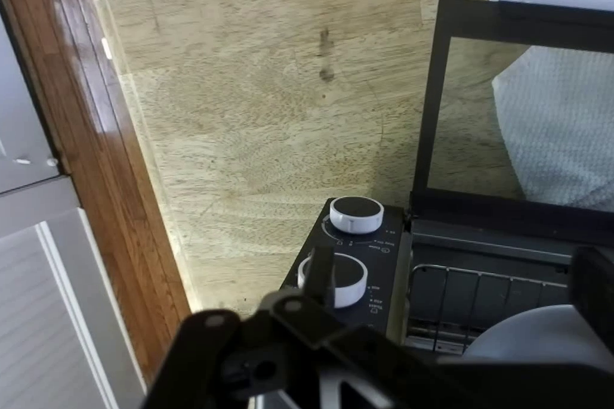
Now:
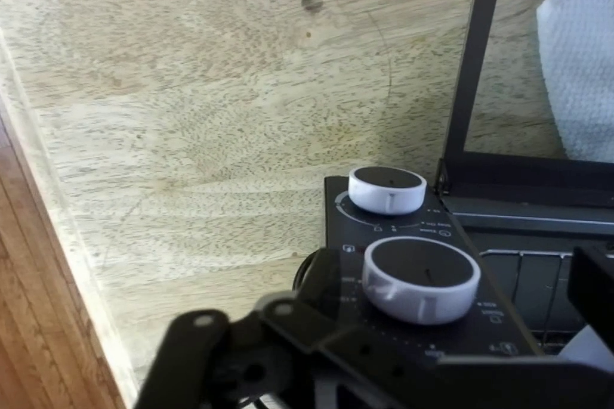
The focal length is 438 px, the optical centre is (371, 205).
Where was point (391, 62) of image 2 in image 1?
[383, 116]
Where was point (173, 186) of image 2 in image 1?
[233, 195]
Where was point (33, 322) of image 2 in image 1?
[161, 271]
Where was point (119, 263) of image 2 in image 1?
[198, 243]
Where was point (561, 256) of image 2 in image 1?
[479, 274]
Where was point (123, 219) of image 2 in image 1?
[201, 214]
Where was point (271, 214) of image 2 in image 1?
[296, 219]
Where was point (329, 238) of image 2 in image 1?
[304, 246]
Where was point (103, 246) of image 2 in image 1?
[189, 231]
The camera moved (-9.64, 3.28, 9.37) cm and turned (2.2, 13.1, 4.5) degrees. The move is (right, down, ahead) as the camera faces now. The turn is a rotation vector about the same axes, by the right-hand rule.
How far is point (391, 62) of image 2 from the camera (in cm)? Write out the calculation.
Same point in image 1: (383, 116)
Lens distortion: small
With the camera's turn undone = (383, 116) rotated by (-2.2, -13.1, -4.5) degrees = (275, 135)
Shift in x = 275 - 391 = -116 px
Pixels from centre = 275 - 371 = -96 px
Depth = (focal length × move right - pixels from centre × move ahead) / shift = (438 × (-9.64) - (-96) × 9.37) / (-116) = (-4222.32 - (-899.52)) / (-116) = -3322.8 / (-116) = 28.6 cm
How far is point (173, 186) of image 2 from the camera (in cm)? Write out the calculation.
Same point in image 1: (233, 195)
Lens distortion: small
With the camera's turn undone = (233, 195) rotated by (-2.2, -13.1, -4.5) degrees = (112, 228)
Shift in x = 112 - 173 = -61 px
Pixels from centre = 112 - 371 = -259 px
Depth = (focal length × move right - pixels from centre × move ahead) / shift = (438 × (-9.64) - (-259) × 9.37) / (-61) = (-4222.32 - (-2426.83)) / (-61) = -1795.49 / (-61) = 29.4 cm
